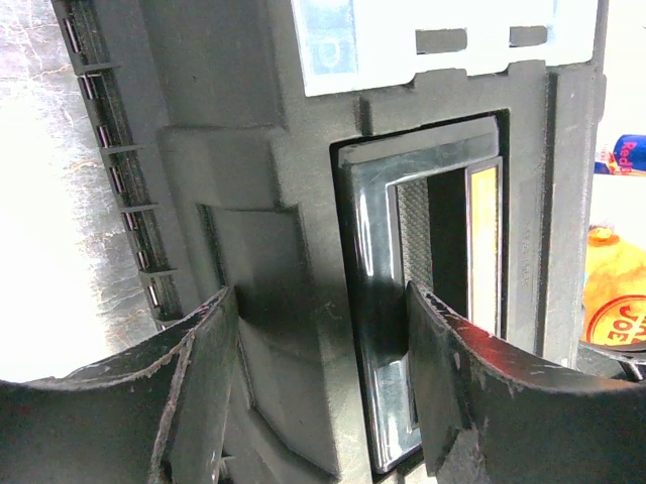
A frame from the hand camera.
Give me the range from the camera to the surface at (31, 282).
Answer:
Roughly 24.6 cm.
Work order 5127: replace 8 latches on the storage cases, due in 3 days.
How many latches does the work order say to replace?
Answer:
The work order says to replace 8 latches.
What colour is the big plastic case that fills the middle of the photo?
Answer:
Black
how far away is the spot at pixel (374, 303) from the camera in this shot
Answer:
I'd estimate 13.0 cm.
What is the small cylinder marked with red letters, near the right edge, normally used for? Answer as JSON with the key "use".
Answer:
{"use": "holding a drink"}
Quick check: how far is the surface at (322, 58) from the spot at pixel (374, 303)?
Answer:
Approximately 7.5 cm.
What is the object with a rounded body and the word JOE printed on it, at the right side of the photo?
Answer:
A plastic bottle or jug
